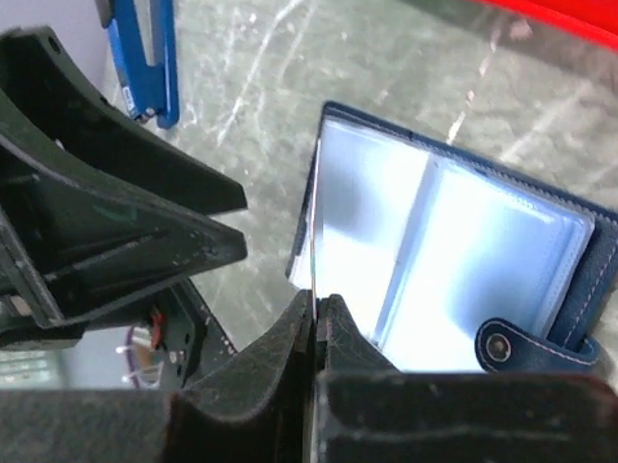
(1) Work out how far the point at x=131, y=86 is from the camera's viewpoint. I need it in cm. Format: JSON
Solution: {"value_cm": 42.9}
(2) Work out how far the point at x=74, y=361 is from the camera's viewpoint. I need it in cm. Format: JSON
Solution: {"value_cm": 69.3}
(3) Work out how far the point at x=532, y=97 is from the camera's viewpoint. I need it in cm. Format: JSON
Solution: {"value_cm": 18.6}
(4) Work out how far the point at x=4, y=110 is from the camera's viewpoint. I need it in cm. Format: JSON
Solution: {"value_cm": 17.6}
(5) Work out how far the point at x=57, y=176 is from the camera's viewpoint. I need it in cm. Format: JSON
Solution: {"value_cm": 18.5}
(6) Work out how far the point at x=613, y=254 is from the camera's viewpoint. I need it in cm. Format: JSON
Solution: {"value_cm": 15.9}
